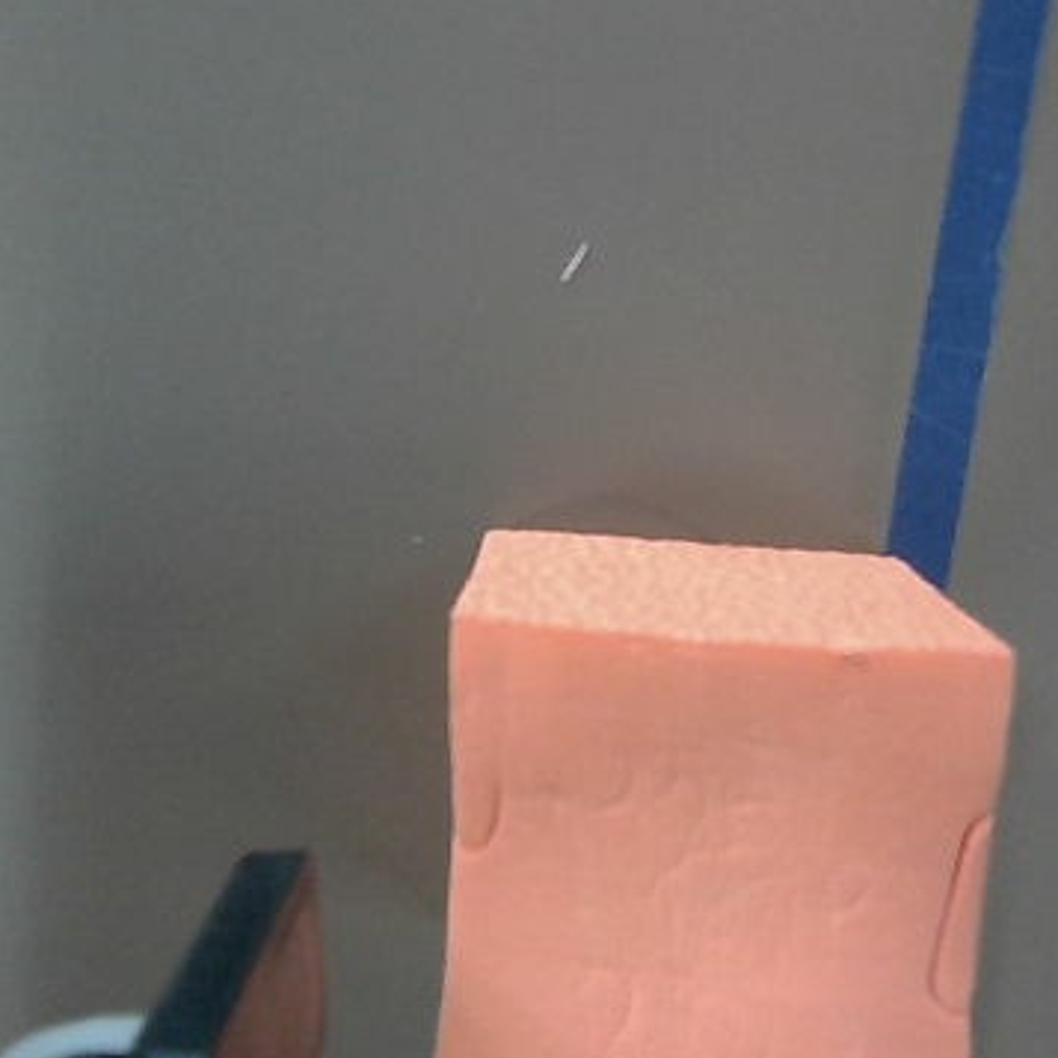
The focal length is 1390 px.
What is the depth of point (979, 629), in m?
0.152
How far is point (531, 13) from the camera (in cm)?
18.8
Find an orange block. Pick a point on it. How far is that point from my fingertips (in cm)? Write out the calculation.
Where the fingertips would meet: at (731, 889), depth ≈ 15.9 cm
Orange block: at (730, 751), depth ≈ 14.3 cm
Ahead = object depth − fingertip depth = 14.3 − 15.9 = -1.6 cm
Right of the fingertips ≈ -0.1 cm
Down from the fingertips ≈ -1.8 cm
Straight-line distance = √(ahead² + right² + down²) = √((-1.6)² + (-0.1)² + (-1.8)²) = 2.4 cm
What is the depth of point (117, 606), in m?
0.200
